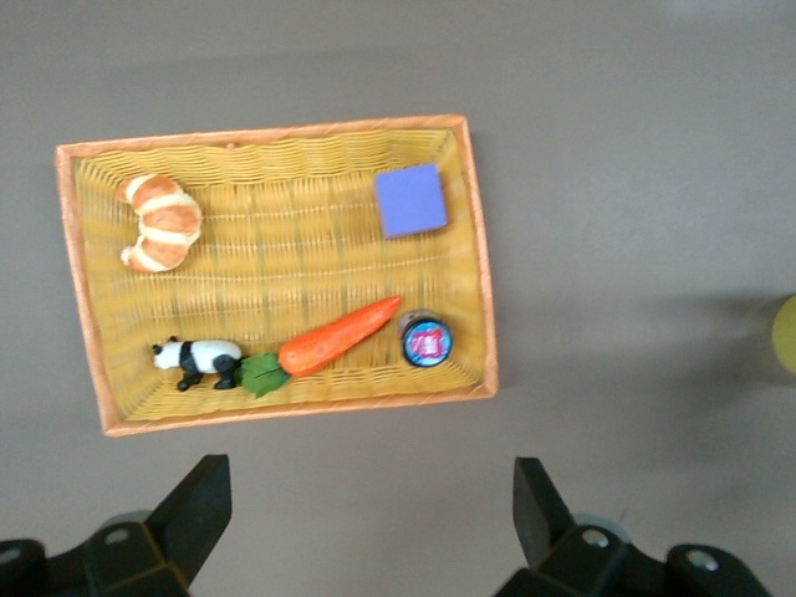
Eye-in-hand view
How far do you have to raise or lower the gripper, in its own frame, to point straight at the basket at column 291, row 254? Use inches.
3.3 in up
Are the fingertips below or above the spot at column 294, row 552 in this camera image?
above
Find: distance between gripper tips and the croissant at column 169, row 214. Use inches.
~15.6 in
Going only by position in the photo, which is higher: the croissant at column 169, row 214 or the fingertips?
the croissant at column 169, row 214
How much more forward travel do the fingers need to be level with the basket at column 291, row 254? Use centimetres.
~36.7 cm
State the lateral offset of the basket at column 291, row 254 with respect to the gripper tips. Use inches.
4.3 in to the left
